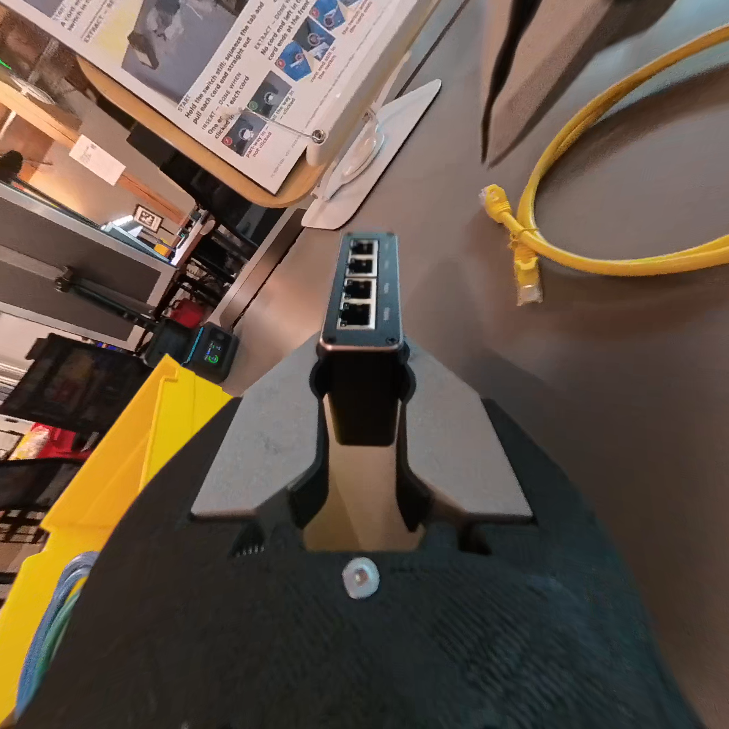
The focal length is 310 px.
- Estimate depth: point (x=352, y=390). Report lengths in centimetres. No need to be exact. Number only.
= 11
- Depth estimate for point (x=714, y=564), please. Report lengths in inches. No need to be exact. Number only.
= 4
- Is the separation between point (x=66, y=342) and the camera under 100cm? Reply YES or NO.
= NO.
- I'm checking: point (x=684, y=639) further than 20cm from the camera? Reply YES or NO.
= NO.
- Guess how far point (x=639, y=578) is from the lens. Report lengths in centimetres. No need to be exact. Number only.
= 10
